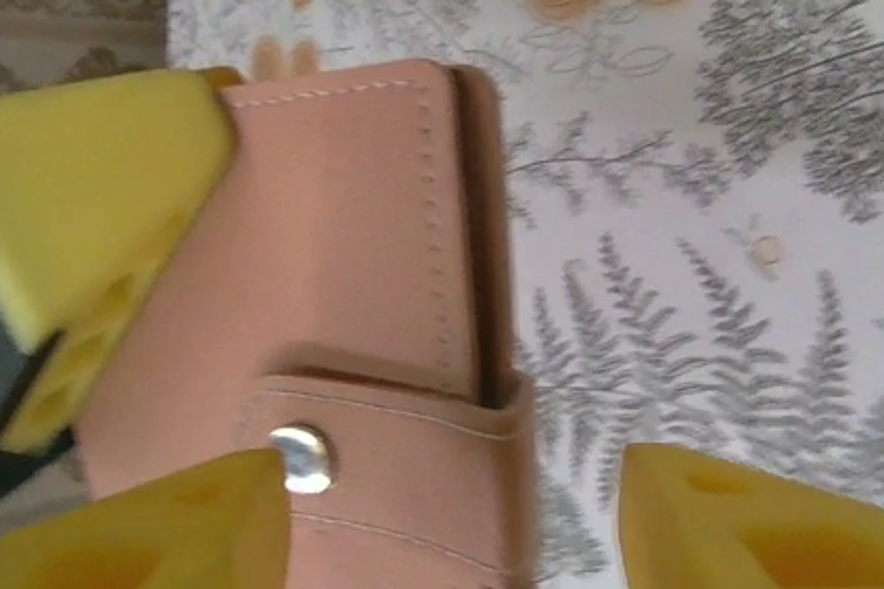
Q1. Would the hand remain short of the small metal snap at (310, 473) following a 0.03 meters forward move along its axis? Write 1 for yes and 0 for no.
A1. 0

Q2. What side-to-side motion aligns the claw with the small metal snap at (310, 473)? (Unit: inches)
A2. Should be 0.8 inches left.

